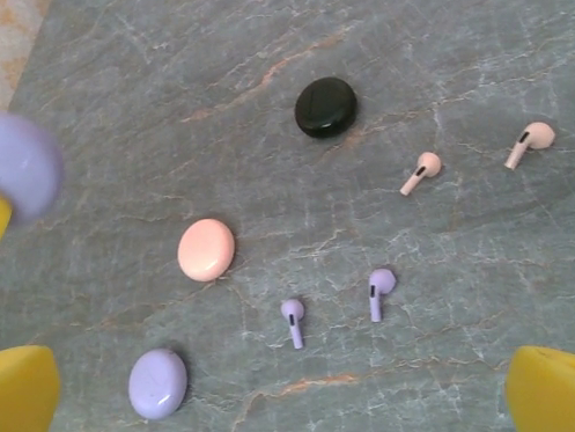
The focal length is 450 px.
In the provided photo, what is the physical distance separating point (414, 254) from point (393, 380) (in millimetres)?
78

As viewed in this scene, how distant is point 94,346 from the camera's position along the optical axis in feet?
1.326

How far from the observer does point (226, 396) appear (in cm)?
32.6

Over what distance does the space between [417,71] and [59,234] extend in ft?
1.288

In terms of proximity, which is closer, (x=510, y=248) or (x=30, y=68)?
(x=510, y=248)

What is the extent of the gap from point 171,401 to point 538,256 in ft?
0.856

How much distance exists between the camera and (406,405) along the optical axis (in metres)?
0.267

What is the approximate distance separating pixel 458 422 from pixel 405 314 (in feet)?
0.209

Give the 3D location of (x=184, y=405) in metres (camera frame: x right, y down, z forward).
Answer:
(-0.077, 0.141, 0.340)

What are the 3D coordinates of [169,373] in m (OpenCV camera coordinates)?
(-0.087, 0.115, 0.334)

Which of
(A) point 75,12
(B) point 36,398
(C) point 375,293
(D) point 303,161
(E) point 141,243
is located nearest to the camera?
(B) point 36,398

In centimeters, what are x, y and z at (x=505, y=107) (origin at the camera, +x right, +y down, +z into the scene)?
(14.1, -7.0, 29.1)

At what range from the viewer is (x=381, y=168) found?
32.0cm

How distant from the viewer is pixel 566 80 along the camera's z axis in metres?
0.277

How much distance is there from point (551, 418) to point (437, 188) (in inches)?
8.93

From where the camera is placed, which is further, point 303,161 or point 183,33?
point 183,33

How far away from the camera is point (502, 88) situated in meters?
0.295

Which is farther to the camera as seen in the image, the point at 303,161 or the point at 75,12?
the point at 75,12

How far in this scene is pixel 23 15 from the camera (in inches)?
28.48

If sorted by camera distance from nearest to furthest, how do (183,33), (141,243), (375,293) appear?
(375,293), (141,243), (183,33)

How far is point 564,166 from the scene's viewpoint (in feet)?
0.865

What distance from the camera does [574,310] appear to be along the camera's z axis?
0.791ft
